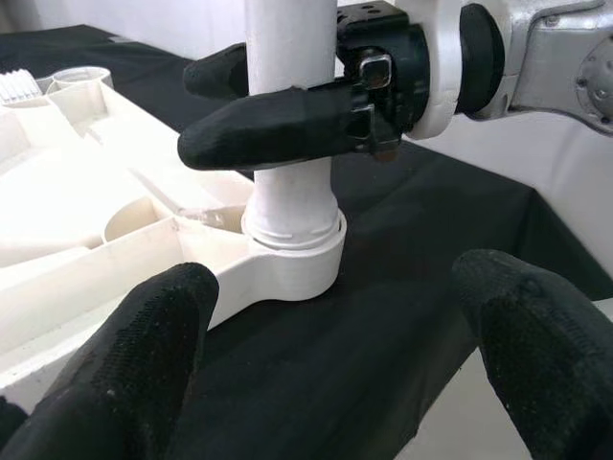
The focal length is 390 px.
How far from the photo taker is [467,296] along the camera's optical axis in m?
0.087

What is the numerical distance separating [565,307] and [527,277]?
0.012 meters

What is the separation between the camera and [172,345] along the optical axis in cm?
7.0

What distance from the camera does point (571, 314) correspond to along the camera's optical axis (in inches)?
2.44

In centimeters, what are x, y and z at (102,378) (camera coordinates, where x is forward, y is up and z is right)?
(5.7, -2.2, -3.0)

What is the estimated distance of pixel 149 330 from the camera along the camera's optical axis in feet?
0.216

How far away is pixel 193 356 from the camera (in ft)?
0.254

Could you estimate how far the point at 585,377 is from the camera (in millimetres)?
57

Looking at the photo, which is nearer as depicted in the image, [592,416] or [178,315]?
[592,416]

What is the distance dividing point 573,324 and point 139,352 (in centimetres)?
6.8

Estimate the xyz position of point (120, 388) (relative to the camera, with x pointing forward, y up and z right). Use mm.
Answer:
(56, -23, -27)

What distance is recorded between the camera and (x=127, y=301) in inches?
3.19

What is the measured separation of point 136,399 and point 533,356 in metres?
0.066

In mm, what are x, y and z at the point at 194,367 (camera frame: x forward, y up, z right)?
(78, -28, -23)

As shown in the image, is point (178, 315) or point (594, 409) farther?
point (178, 315)

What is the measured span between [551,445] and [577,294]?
0.083 feet

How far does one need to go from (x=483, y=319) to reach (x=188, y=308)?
0.060m

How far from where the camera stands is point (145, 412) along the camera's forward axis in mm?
59

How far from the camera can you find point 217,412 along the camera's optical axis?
4.41 inches

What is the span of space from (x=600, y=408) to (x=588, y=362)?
0.041 feet
